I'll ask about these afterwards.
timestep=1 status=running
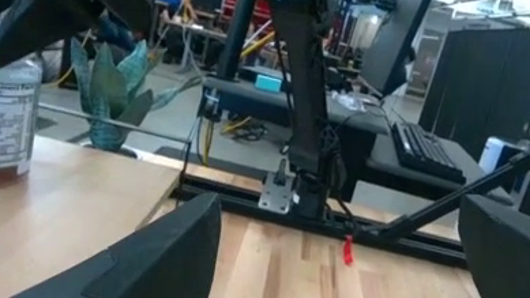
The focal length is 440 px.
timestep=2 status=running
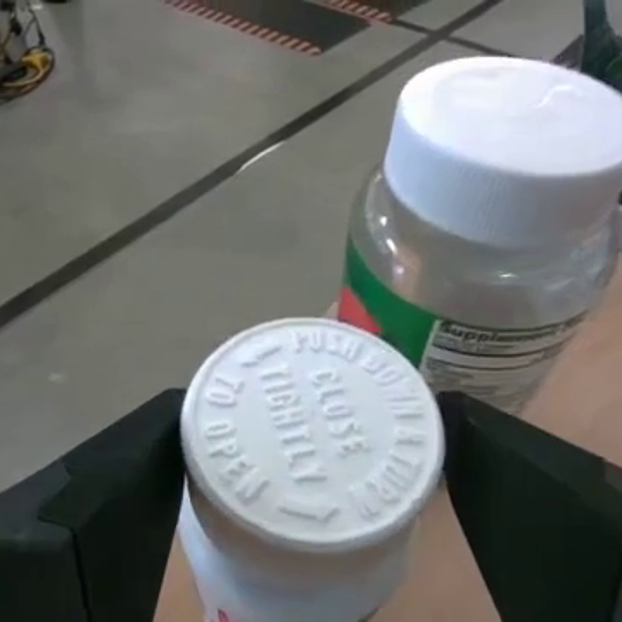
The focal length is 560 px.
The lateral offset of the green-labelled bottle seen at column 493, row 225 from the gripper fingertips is 0.035 meters right.
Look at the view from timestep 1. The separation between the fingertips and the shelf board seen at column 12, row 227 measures 0.262 meters.
